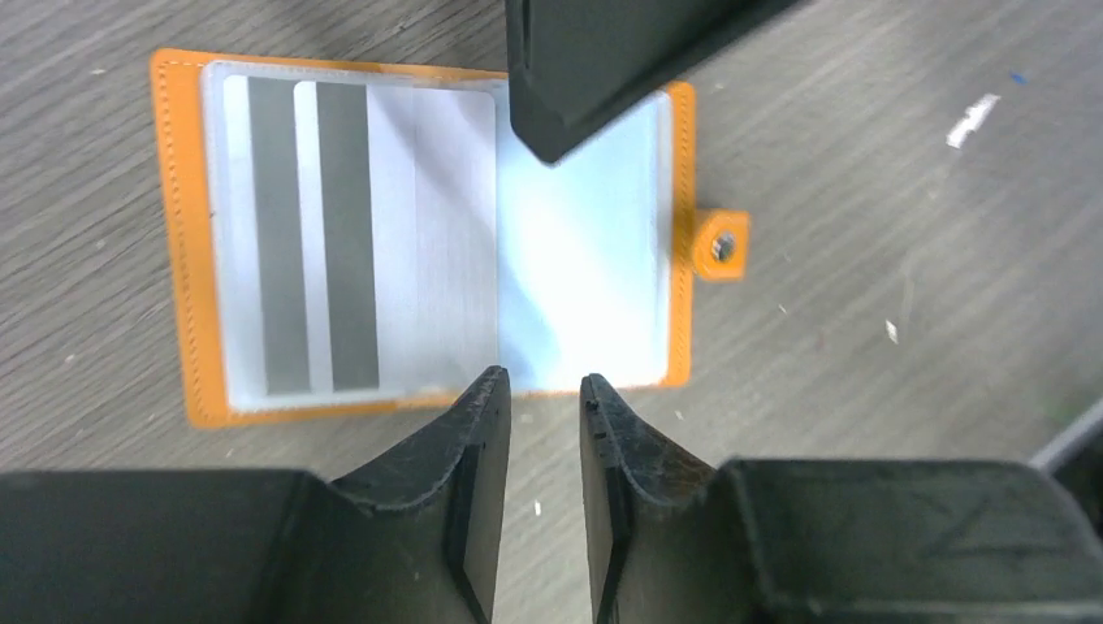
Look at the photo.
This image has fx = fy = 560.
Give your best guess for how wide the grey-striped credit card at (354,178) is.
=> 8.0cm
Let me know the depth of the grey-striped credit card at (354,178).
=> 16.6cm
